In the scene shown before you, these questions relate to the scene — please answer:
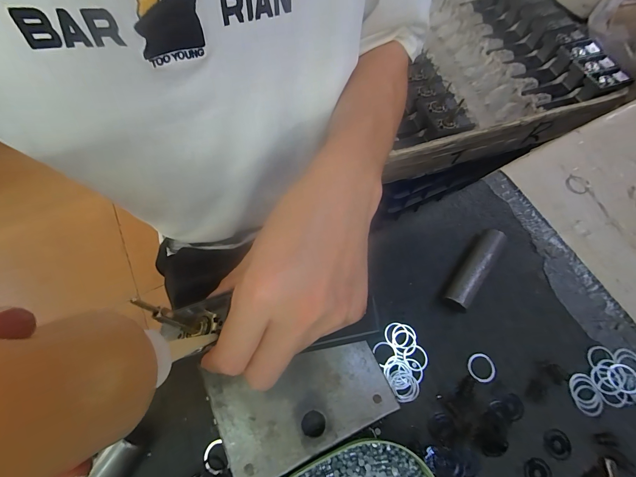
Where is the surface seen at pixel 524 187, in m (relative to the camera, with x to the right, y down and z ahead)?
(0.248, -0.061, 0.352)

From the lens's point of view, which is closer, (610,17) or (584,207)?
(584,207)

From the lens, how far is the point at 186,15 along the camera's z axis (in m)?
0.178

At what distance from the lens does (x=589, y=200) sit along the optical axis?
34.6 centimetres

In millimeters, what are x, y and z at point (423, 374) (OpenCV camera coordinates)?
(101, 130, 281)

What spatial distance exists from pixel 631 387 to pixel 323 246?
0.339 m

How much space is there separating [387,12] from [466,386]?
1.159ft

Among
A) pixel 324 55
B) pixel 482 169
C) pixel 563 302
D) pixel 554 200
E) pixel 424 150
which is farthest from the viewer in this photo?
pixel 482 169

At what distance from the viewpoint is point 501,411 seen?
0.271 meters

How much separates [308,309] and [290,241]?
3.9 centimetres

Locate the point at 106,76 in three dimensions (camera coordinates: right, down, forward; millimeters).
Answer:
(-134, -103, 186)

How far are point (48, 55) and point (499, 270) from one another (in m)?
0.406

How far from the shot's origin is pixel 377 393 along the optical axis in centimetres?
25.8

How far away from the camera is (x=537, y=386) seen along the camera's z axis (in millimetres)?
277

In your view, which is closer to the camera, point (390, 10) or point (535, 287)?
point (390, 10)

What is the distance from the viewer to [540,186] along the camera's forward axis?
349 mm

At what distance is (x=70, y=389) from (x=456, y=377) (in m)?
0.298

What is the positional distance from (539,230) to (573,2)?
36.41 inches

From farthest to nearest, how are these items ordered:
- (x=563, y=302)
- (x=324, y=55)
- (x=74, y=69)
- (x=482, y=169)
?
(x=482, y=169), (x=563, y=302), (x=324, y=55), (x=74, y=69)

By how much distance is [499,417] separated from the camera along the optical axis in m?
0.269

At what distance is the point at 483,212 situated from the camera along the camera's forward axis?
343 mm

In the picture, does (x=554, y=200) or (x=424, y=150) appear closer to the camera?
(x=554, y=200)

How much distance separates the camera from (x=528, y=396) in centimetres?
27.3
